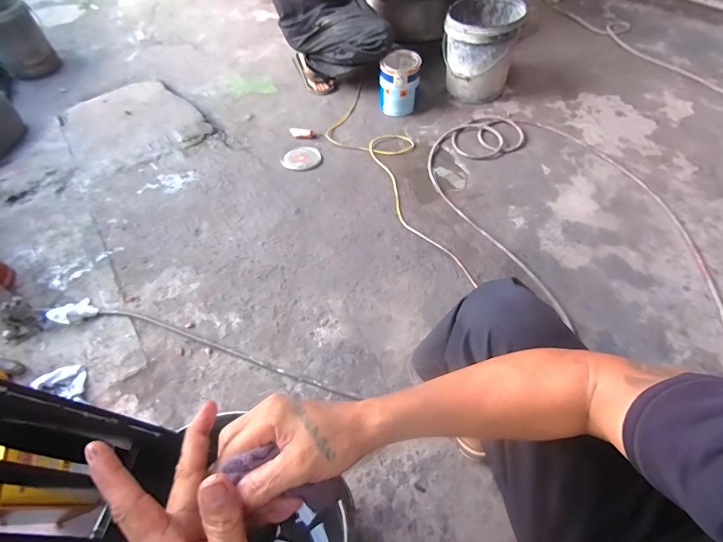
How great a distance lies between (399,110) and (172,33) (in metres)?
1.60

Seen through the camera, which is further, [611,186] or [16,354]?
[611,186]

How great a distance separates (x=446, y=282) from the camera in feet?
3.53

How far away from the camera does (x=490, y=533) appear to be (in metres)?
0.71

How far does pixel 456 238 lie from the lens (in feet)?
3.80

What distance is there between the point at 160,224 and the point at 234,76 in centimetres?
97.8

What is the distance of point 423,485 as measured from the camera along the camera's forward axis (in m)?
0.76

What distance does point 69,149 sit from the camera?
57.26 inches

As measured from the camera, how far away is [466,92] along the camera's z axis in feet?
4.86

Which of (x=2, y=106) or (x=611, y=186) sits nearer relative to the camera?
(x=611, y=186)

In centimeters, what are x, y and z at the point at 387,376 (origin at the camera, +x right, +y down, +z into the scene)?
(6.6, 26.9, 91.0)

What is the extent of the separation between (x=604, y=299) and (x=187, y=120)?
66.97 inches

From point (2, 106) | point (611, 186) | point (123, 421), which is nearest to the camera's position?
point (123, 421)

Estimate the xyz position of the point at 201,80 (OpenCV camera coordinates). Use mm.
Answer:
(-797, -951, 1779)

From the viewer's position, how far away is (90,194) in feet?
4.25

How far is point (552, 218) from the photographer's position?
1185 mm

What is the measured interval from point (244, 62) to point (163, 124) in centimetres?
57.9

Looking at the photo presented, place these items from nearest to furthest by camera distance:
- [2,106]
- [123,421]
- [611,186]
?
[123,421] < [611,186] < [2,106]

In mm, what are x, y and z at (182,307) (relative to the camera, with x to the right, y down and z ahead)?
(-513, 104, 1024)

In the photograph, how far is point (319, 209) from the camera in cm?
122.7

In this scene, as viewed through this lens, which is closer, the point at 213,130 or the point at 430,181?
the point at 430,181

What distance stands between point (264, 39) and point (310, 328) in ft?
5.88

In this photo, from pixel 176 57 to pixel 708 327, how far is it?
8.387 feet
